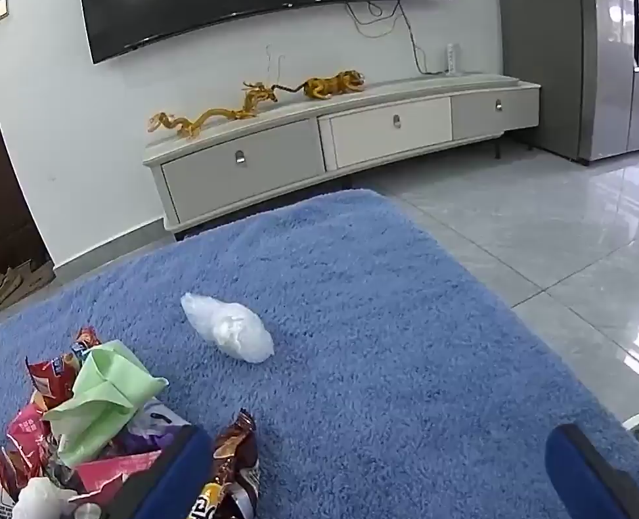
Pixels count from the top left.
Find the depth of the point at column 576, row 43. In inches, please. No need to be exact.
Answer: The point at column 576, row 43 sits about 55 in away.
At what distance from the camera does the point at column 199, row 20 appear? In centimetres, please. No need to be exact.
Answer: The camera is 132 cm from the point at column 199, row 20.
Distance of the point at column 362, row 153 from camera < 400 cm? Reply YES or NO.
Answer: YES
